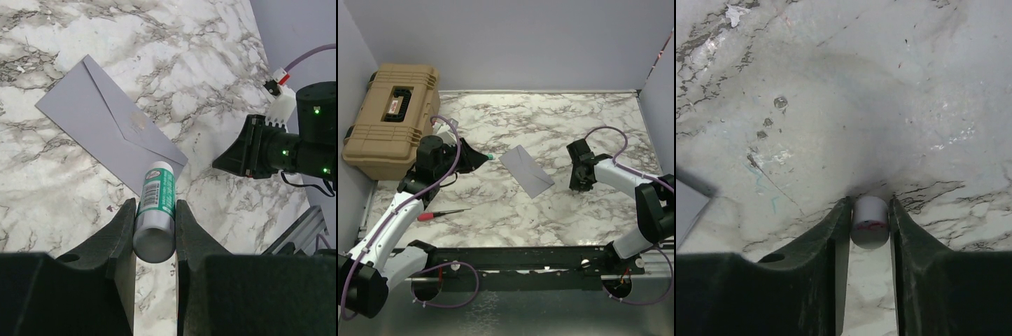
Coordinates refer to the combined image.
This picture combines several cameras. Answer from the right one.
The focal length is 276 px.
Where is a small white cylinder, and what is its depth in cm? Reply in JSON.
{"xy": [869, 223], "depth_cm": 13.4}
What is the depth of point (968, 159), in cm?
14.3
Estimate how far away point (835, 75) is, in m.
0.121
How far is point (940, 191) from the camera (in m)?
0.152
